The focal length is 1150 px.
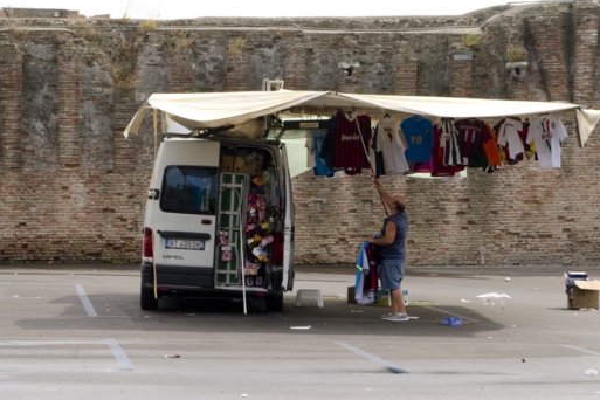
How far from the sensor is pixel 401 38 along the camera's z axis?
86.5 ft

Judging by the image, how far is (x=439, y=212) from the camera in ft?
85.4

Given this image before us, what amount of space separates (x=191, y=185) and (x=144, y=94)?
421 inches

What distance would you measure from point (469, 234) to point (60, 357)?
1636 centimetres

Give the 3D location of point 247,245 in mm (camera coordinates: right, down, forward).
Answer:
(-710, 607, 15499)

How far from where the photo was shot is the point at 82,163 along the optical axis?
82.8 feet

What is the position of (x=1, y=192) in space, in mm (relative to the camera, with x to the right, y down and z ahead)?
(-6500, -166, 24950)

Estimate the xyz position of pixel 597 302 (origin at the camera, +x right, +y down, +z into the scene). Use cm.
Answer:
(445, 153, 1730)

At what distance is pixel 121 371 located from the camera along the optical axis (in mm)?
10212

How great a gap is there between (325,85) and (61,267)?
716 cm

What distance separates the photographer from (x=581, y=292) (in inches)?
678

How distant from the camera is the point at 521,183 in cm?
2630

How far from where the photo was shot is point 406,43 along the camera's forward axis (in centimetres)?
2630

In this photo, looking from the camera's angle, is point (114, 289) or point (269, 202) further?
point (114, 289)

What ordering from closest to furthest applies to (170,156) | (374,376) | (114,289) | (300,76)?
1. (374,376)
2. (170,156)
3. (114,289)
4. (300,76)

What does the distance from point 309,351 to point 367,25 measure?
16593 millimetres

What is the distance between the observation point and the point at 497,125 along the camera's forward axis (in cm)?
1690

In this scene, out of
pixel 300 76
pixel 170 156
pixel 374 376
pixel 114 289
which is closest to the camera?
pixel 374 376

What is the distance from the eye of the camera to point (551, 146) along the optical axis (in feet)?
53.4

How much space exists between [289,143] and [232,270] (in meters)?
4.58

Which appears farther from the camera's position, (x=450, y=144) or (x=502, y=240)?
(x=502, y=240)

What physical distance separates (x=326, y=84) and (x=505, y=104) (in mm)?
10654

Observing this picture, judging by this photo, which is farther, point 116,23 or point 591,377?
point 116,23
